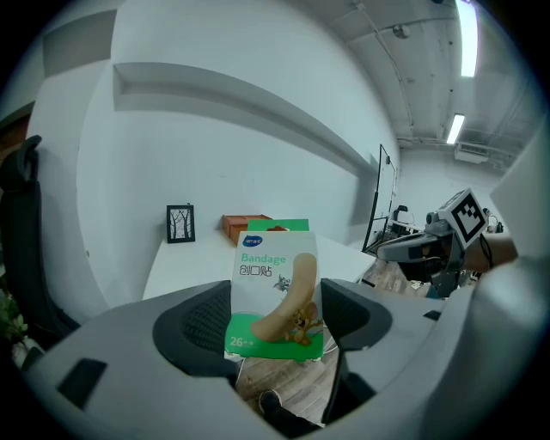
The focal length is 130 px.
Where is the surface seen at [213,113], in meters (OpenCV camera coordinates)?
(-0.340, -0.580, 0.539)

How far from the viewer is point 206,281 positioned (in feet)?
1.07

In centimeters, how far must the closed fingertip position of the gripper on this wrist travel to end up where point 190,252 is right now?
49.5

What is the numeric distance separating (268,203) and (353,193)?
1.44 m

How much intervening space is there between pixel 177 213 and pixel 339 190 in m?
1.53

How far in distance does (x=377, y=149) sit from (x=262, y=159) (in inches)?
83.61

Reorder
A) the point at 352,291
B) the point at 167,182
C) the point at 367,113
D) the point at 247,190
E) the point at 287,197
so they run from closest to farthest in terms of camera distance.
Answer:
the point at 352,291, the point at 167,182, the point at 247,190, the point at 287,197, the point at 367,113

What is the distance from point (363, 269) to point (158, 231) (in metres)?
0.98

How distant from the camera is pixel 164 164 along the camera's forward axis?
0.48 metres

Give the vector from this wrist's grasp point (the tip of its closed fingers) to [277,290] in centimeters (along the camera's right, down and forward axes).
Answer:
(-0.8, -0.2, -2.3)

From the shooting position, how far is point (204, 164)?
1.960 ft

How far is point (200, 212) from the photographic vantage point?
64.8 centimetres

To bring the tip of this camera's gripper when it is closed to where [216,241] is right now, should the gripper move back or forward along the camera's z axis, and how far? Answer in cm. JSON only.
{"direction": "forward", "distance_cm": 47.5}

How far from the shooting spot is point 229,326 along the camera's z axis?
77 mm

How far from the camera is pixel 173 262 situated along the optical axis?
0.37 metres

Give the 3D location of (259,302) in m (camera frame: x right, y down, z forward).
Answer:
(-0.012, 0.059, 0.083)

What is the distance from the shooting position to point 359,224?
2150 mm

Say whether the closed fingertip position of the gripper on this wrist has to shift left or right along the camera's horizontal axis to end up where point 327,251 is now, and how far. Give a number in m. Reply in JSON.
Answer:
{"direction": "right", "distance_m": 0.241}

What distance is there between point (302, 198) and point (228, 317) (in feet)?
3.52

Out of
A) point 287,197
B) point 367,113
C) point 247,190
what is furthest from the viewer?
point 367,113

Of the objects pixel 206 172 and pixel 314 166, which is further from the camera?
pixel 314 166

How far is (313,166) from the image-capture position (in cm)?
107.2

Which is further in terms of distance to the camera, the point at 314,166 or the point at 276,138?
the point at 314,166

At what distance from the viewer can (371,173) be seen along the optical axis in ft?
6.41

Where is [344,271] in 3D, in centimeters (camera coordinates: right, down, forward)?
(25.3, 19.4, 43.7)

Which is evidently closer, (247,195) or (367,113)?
(247,195)

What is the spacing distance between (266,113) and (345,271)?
99.5 cm
